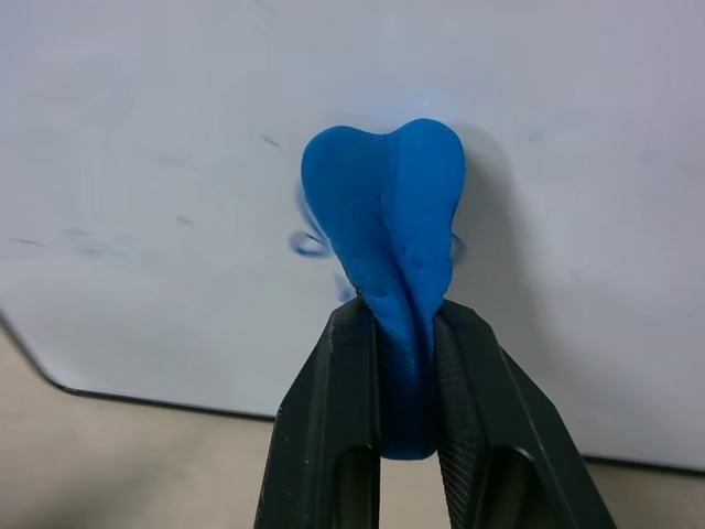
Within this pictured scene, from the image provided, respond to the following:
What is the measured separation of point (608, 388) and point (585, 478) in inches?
3.81

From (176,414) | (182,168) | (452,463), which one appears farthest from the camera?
(176,414)

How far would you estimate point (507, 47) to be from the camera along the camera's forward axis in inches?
3.44

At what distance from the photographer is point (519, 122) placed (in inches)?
3.79

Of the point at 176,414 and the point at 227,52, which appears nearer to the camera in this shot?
the point at 227,52

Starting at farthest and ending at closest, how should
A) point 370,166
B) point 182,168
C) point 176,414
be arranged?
point 176,414 > point 182,168 > point 370,166

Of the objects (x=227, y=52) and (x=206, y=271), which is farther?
(x=206, y=271)

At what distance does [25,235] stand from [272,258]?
89 millimetres

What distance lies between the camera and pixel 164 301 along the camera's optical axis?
0.15 m

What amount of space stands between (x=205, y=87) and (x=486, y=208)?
0.07m

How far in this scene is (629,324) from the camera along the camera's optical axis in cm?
12.2

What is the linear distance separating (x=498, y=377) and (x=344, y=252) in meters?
0.04

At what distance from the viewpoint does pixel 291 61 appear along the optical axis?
9.7 centimetres

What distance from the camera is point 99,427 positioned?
0.20m

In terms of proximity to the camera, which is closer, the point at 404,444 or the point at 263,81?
the point at 404,444

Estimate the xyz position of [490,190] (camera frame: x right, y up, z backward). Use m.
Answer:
(0.035, 0.018, -0.106)

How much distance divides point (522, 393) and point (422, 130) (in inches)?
2.11

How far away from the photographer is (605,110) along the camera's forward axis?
9.0cm

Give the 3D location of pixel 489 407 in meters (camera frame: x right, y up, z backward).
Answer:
(0.021, -0.021, -0.063)

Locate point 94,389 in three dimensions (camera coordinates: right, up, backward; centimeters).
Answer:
(-12.2, -6.1, -20.9)

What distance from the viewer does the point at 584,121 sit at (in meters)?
0.09

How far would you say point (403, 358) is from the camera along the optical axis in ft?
0.26
